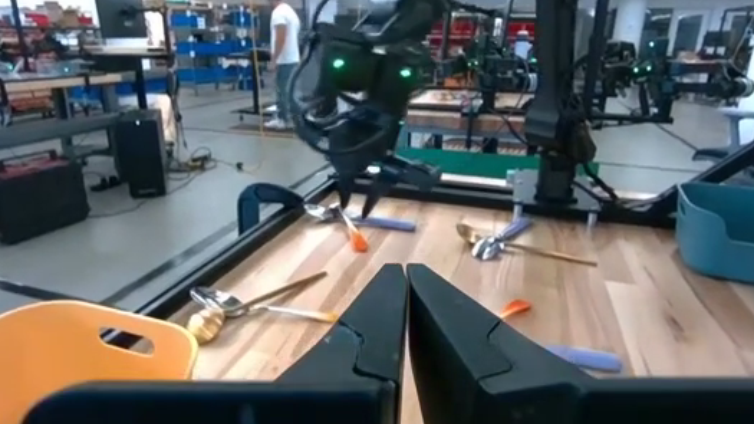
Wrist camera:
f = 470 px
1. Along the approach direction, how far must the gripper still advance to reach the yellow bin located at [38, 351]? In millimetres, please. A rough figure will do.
163 millimetres
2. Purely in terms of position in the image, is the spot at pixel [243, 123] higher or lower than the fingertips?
higher
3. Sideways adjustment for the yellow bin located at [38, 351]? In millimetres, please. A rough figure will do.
left 233 millimetres
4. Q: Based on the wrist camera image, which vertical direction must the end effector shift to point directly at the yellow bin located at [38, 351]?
down
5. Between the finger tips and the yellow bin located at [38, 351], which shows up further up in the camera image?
the finger tips
